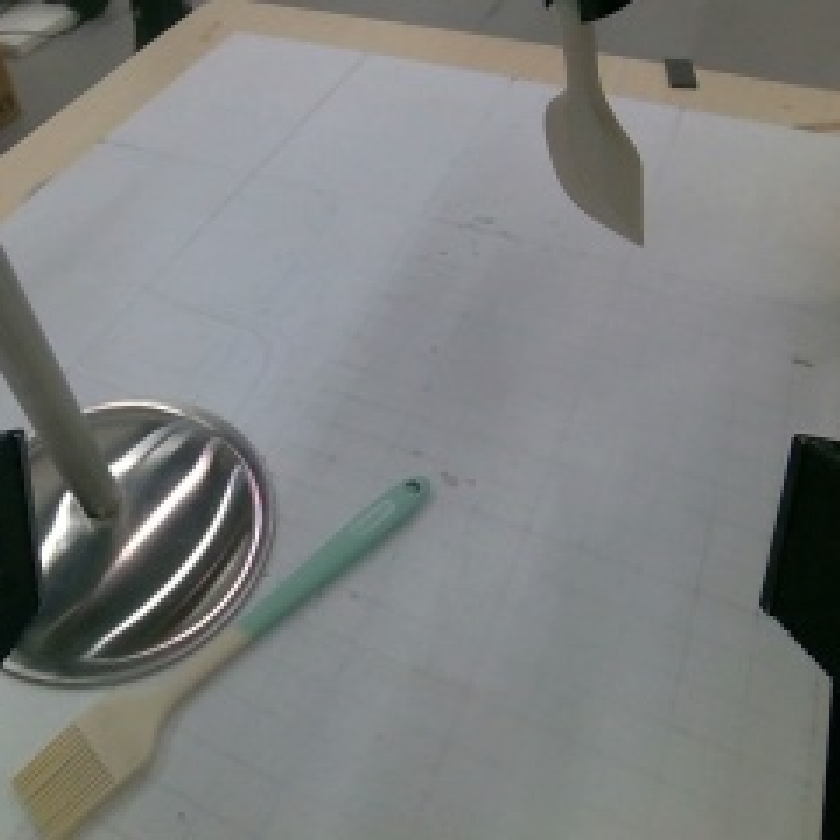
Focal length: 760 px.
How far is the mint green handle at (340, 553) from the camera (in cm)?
33.8
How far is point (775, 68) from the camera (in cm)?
176.9
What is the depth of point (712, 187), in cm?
48.5
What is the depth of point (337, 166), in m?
0.522
